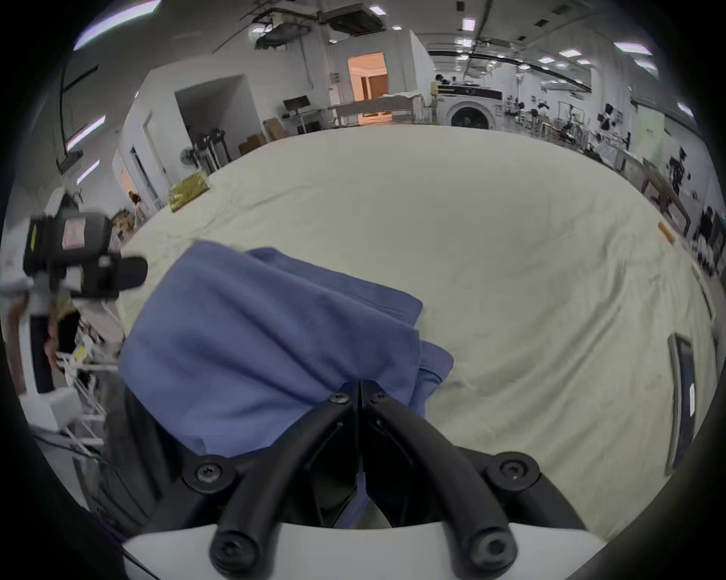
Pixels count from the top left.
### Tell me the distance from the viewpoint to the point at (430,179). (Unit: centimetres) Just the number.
28.3

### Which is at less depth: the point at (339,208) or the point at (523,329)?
point at (523,329)

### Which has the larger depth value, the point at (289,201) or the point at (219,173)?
point at (219,173)

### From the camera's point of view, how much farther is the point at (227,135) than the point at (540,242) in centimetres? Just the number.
403.2

